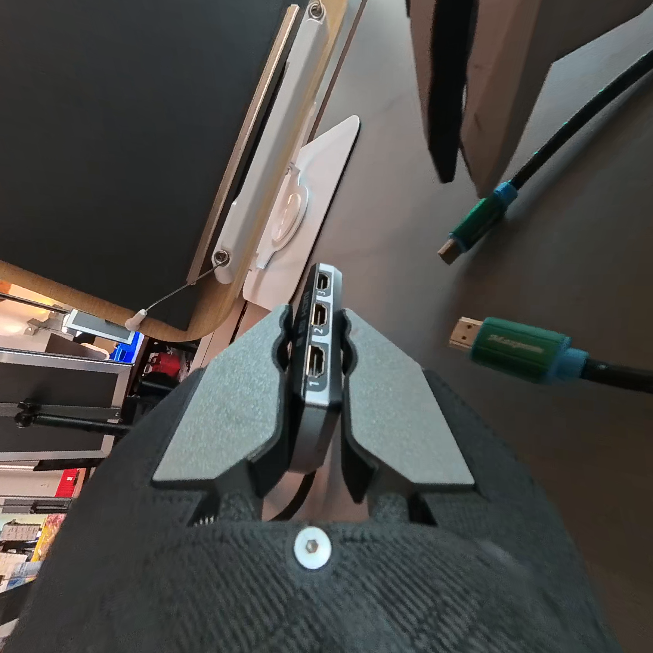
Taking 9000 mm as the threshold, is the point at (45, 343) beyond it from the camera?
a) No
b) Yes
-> a) No
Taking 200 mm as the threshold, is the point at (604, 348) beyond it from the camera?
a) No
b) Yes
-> a) No
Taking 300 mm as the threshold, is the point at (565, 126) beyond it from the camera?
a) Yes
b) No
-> b) No
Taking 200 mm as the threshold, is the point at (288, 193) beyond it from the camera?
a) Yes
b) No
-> a) Yes
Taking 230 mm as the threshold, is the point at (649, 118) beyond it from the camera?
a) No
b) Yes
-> a) No
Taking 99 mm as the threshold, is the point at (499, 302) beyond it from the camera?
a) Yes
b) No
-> a) Yes
